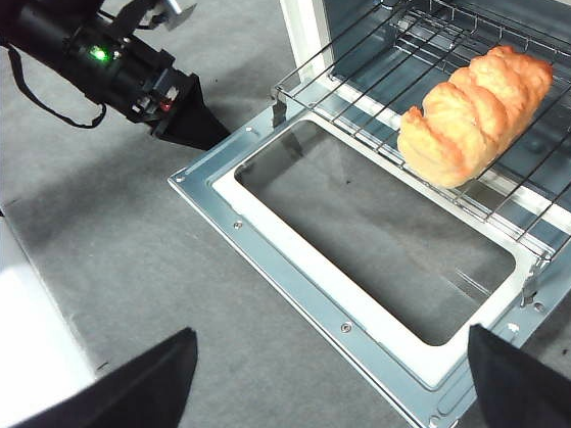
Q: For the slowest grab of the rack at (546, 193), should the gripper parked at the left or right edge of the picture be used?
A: Left
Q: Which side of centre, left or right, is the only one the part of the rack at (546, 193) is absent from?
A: Left
